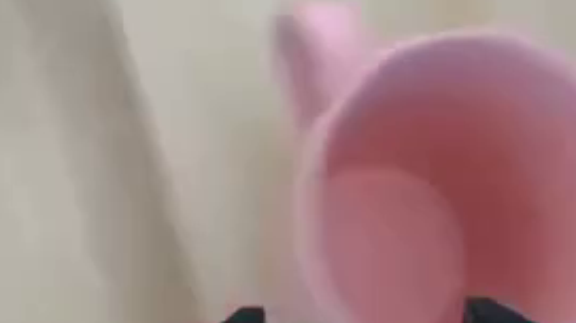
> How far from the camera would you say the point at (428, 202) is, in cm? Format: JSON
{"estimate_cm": 23.8}
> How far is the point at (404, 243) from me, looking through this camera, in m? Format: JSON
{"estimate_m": 0.238}
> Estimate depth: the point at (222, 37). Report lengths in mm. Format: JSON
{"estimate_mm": 253}
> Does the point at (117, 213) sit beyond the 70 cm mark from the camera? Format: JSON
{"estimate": false}
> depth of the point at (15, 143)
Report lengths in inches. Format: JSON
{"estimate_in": 14.8}
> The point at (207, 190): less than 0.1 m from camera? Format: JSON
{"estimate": false}
